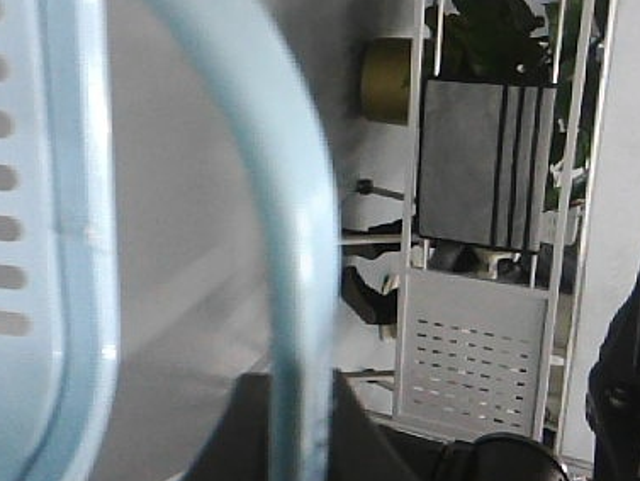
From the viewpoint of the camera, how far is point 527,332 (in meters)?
2.087

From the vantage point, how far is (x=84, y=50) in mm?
240

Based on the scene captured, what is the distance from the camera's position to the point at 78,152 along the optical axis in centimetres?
25.3

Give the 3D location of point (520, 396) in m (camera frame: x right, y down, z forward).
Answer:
(0.502, 0.393, 2.146)

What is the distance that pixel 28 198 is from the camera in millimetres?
260

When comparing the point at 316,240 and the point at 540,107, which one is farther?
the point at 540,107

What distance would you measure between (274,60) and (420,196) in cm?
202.1

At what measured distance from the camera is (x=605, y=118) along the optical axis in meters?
1.857

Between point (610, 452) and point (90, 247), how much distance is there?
25.3 centimetres

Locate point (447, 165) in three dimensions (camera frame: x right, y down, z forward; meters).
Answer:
(0.306, -0.180, 2.029)

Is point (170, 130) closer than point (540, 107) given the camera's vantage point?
Yes

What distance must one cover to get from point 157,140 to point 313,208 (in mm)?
1608

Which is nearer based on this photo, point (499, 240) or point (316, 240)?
point (316, 240)

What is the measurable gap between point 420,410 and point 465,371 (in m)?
0.186

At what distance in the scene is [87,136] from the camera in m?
0.253

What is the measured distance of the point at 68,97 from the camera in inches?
9.70

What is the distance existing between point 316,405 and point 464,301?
2.082 metres

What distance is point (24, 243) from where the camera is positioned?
0.870 feet

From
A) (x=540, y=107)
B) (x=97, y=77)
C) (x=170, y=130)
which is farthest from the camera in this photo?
(x=540, y=107)

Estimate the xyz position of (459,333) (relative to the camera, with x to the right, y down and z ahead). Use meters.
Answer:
(0.355, 0.240, 2.167)

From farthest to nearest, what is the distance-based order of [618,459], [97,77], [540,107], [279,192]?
[540,107]
[618,459]
[97,77]
[279,192]

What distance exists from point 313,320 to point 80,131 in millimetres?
185

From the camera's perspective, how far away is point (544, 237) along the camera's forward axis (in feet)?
6.608
